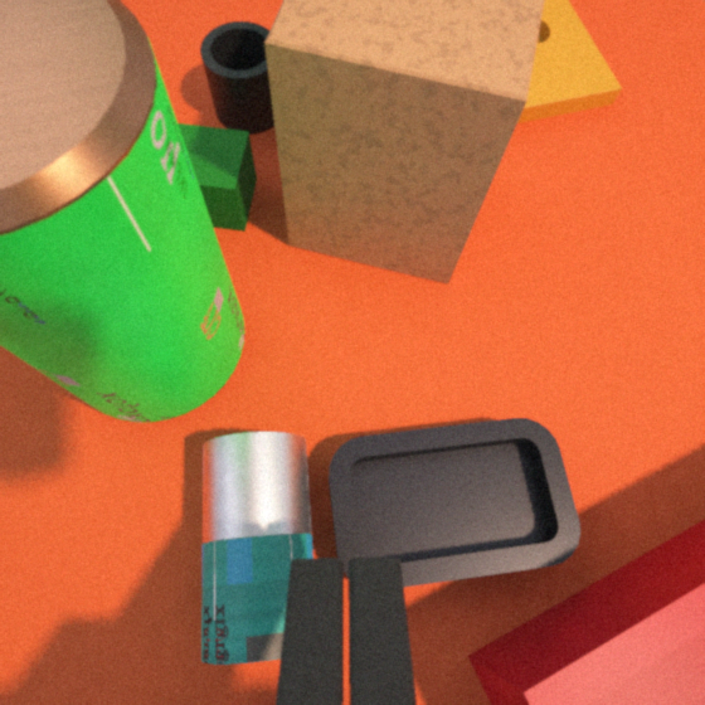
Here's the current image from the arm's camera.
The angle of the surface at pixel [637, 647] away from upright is 90°.
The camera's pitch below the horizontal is 68°.
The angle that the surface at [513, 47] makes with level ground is 0°.
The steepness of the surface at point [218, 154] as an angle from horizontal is 0°.
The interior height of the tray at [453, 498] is 0.01 m.
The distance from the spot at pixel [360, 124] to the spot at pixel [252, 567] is 0.13 m.
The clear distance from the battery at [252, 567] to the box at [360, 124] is 0.08 m.
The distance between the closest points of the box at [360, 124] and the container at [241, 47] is 0.02 m.
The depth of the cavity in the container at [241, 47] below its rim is 0.03 m.
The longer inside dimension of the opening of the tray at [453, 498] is 0.06 m.
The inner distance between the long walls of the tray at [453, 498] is 0.03 m.
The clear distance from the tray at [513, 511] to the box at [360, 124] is 0.06 m.
